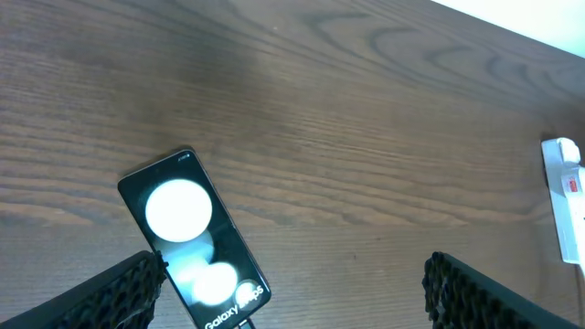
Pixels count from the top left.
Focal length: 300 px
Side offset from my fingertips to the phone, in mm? left 107
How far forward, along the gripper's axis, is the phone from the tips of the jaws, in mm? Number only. 151
